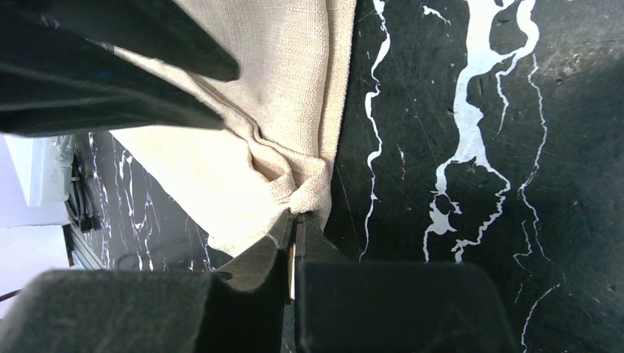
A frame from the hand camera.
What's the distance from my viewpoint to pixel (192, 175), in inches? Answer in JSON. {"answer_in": 7.9}
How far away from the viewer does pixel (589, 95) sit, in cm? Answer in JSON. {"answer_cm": 8.4}
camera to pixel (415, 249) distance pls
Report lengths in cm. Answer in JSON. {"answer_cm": 12.7}
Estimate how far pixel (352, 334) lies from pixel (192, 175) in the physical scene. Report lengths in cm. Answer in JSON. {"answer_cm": 19.0}
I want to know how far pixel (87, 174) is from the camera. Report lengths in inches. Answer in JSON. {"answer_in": 18.2}
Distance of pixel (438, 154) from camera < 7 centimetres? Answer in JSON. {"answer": false}
